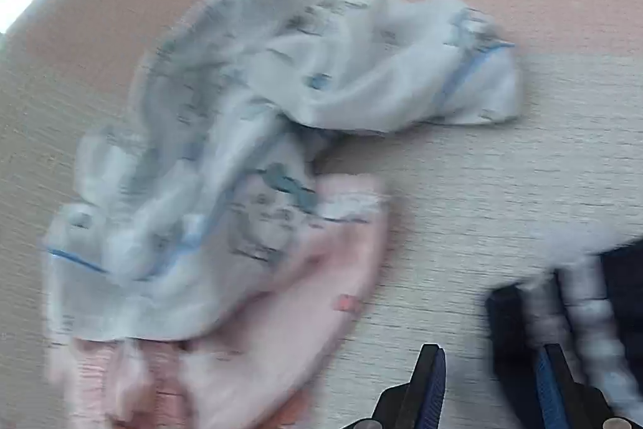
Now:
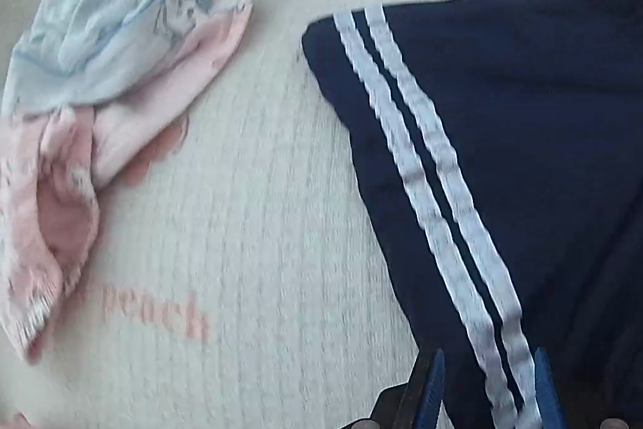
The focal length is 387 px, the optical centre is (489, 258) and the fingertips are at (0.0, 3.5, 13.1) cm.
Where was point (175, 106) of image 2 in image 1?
[294, 369]
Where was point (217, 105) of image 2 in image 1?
[355, 373]
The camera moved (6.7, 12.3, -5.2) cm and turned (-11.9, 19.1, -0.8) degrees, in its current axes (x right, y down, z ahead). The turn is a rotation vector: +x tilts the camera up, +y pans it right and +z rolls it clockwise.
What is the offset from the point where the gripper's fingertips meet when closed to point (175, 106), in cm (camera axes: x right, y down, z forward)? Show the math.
Same point in image 1: (294, 369)
Lens distortion: too large to triangulate
Depth ≈ 18.7 cm
Right of the camera ≈ -22.0 cm
Down from the camera ≈ -10.6 cm
From the fingertips = (right, down, depth) − fingertips = (-22.0, -10.6, 18.7) − (0.0, 3.5, 13.1) = (-22.0, -14.1, 5.6) cm
Between the fingers? no
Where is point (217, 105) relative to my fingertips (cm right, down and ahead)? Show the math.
Same point in image 1: (355, 373)
Lens distortion: too large to triangulate
Depth ≈ 20.3 cm
Right of the camera ≈ -18.9 cm
Down from the camera ≈ -10.6 cm
From the fingertips = (right, down, depth) − fingertips = (-18.9, -10.6, 20.3) − (0.0, 3.5, 13.1) = (-18.9, -14.1, 7.2) cm
Between the fingers? no
